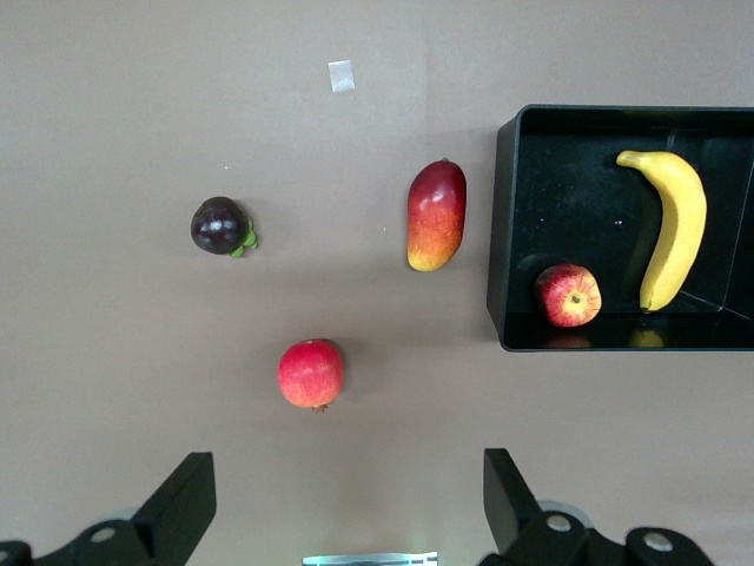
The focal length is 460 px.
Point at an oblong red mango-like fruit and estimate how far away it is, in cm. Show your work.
Position in the image: (438, 188)
Edge pixels: (437, 162), (437, 269)
Apparent size = 269 - 162 = 107 px
Physical size ≈ 11.4 cm
Distance from the camera = focal length × physical size / apparent size = 460 × 11.4 / 107 = 49.0 cm
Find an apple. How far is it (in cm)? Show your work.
Position in the image: (567, 289)
Edge pixels: (558, 265), (578, 324)
Apparent size = √((578 - 558)² + (324 - 265)²) = 62 px
Physical size ≈ 6.9 cm
Distance from the camera = focal length × physical size / apparent size = 460 × 6.9 / 62 = 51.2 cm
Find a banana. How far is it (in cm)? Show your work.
Position in the image: (666, 170)
Edge pixels: (656, 150), (679, 290)
Apparent size = √((679 - 656)² + (290 - 150)²) = 142 px
Physical size ≈ 16.2 cm
Distance from the camera = focal length × physical size / apparent size = 460 × 16.2 / 142 = 52.5 cm
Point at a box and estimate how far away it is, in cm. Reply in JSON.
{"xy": [567, 206], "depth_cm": 53.2}
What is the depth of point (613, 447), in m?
0.618
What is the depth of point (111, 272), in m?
0.542
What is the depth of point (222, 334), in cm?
56.5
